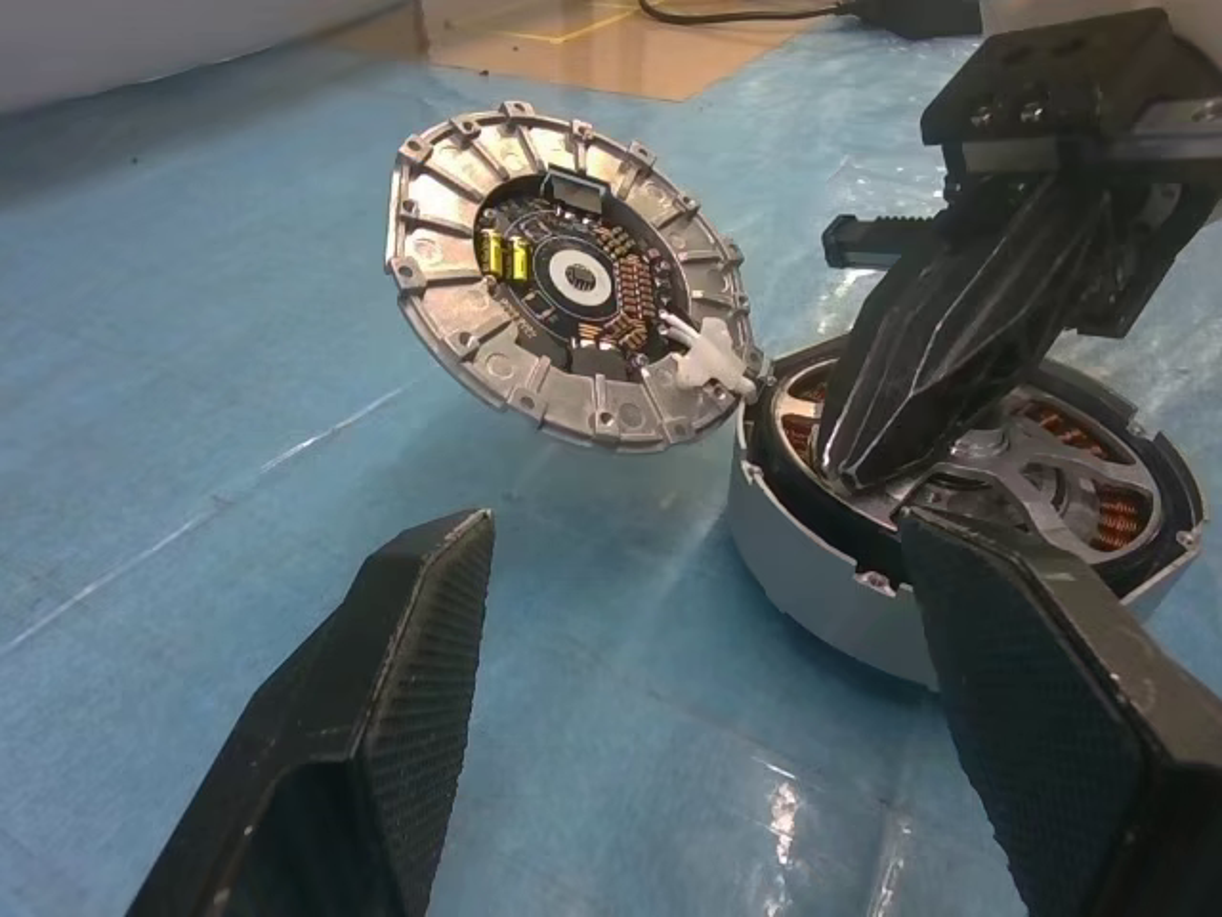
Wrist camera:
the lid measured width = 3.5 inches
